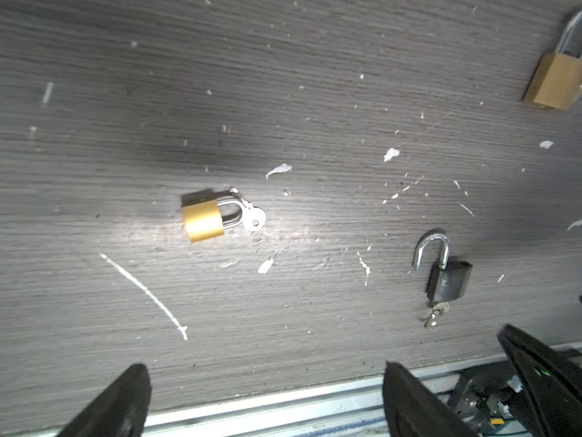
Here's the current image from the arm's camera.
For an observer opposite the camera and looking at it, does the small brass padlock near (x=202, y=221) appear to the right of the bigger brass padlock near (x=559, y=80)? yes
After img = np.flipud(img), which side of the bigger brass padlock near (x=559, y=80) is the small brass padlock near (x=202, y=221) on, left or right? left
